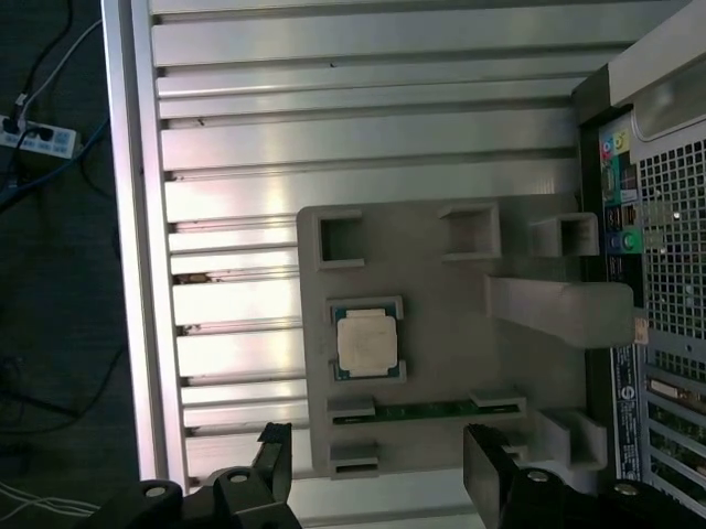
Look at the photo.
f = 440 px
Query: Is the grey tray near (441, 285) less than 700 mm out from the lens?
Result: Yes.
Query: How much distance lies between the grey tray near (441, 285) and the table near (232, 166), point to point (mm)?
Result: 185 mm.
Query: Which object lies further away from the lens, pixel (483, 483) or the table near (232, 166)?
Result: The table near (232, 166).
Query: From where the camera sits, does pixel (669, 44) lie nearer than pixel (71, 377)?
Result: Yes.
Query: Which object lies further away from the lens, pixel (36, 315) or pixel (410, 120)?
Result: Pixel (36, 315).
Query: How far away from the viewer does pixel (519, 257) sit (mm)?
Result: 335 mm.
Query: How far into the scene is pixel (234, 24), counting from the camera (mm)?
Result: 331 mm.
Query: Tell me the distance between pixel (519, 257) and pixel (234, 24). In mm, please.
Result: 282 mm.
